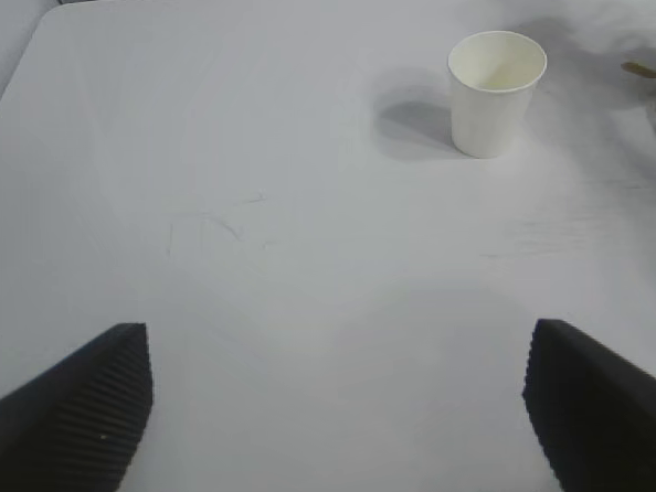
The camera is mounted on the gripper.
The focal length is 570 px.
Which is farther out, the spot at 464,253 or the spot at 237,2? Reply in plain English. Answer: It's the spot at 237,2.
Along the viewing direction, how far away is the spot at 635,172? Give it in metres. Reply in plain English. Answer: Approximately 0.452 m.
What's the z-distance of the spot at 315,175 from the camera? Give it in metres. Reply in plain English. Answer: 0.485 m.
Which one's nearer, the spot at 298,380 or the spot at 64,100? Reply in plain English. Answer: It's the spot at 298,380.
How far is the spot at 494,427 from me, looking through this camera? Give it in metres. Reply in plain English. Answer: It's about 0.349 m away.
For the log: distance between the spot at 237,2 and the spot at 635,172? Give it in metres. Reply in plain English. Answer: I'd say 0.459 m.
